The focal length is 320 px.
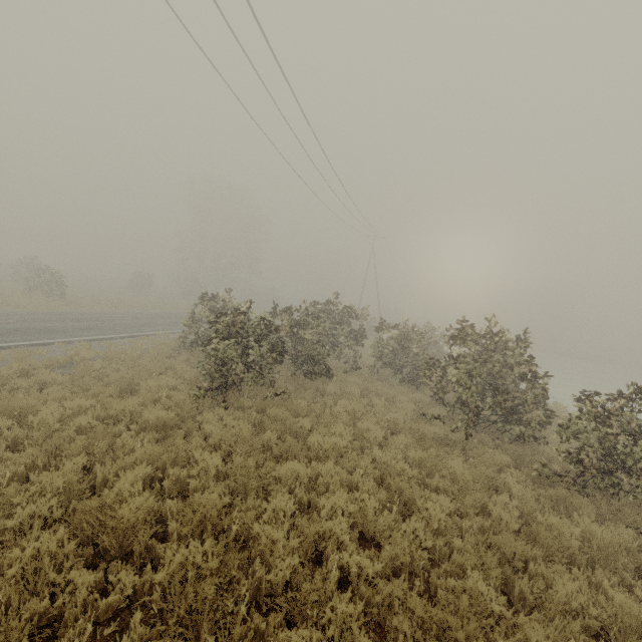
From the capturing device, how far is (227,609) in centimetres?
348

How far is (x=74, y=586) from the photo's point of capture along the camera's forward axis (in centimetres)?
349

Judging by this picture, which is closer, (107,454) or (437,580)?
(437,580)

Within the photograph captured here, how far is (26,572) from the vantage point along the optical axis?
3514 millimetres

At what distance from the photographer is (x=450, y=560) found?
4789 millimetres

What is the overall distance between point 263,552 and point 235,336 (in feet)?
19.6

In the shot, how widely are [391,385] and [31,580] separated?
41.6ft

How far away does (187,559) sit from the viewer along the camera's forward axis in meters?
3.96

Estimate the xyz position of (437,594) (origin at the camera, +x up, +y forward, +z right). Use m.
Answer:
(-3.44, 4.04, 1.47)

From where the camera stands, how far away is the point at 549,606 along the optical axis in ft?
13.1

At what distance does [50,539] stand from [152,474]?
1484mm

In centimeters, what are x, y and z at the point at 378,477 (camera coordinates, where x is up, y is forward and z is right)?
(-337, 689, 124)

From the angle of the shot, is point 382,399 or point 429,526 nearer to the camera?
point 429,526

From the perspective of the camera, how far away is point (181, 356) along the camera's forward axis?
1307 centimetres

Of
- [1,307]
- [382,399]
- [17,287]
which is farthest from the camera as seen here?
[17,287]

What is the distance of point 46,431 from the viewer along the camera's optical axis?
638 cm

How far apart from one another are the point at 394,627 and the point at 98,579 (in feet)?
11.4

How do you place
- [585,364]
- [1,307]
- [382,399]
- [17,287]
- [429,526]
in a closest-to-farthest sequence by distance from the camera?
[429,526], [382,399], [1,307], [17,287], [585,364]

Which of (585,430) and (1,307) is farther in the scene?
(1,307)

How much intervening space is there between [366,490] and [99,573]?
4191mm

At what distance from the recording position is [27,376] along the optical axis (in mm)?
9117

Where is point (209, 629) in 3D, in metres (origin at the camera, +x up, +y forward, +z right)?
(-3.26, 3.39, -1.18)
